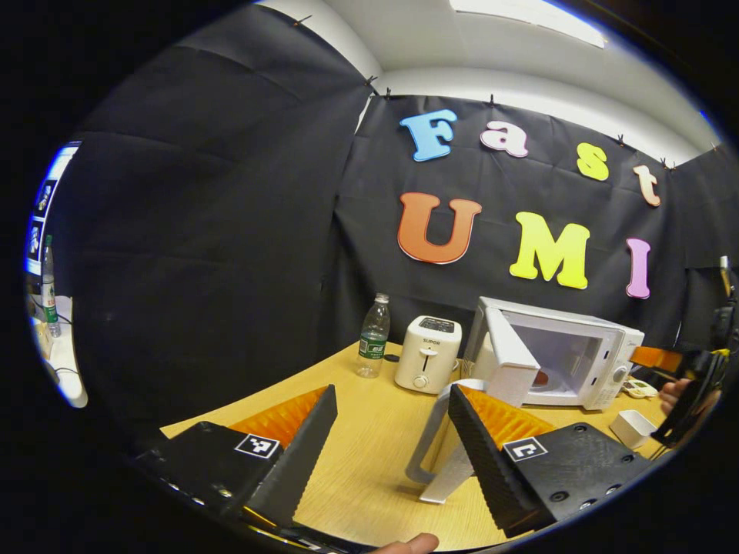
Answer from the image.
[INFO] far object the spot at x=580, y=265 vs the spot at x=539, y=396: the spot at x=580, y=265
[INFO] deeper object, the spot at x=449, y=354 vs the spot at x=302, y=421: the spot at x=449, y=354
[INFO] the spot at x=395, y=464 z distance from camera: 0.24 m
